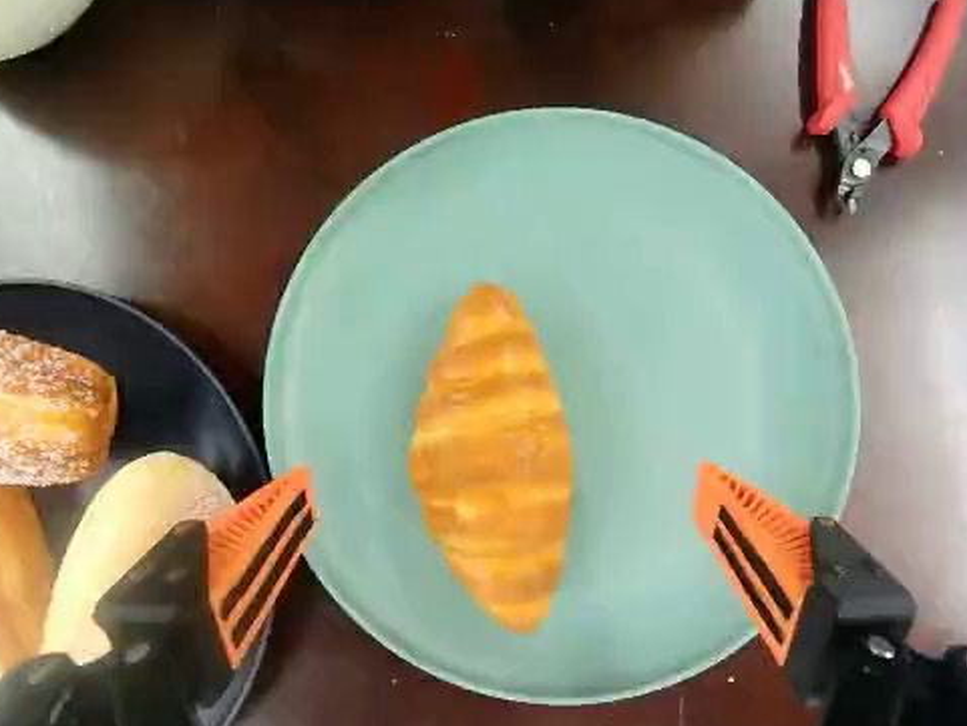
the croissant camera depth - 18.0 cm.
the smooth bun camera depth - 17.8 cm.
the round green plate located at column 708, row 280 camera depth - 21.9 cm.
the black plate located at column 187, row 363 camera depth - 22.5 cm.
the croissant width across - 6.5 cm.
